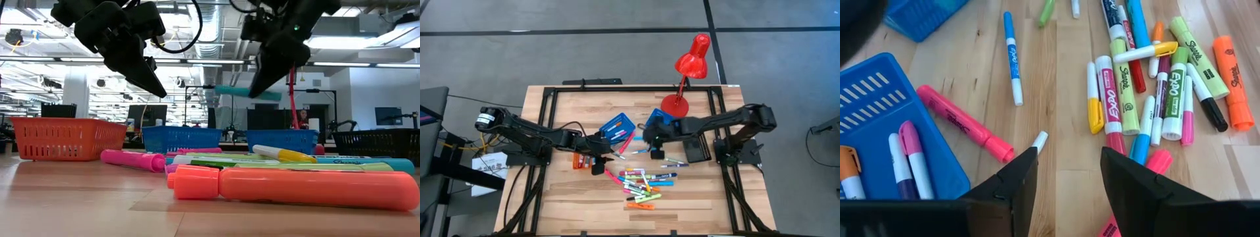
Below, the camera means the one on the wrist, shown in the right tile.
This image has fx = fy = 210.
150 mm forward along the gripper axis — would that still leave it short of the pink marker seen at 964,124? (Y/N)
N.
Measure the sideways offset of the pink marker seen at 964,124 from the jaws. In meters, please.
Left by 0.095 m.
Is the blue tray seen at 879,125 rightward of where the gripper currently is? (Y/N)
N.
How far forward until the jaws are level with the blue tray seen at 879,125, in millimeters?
106 mm.
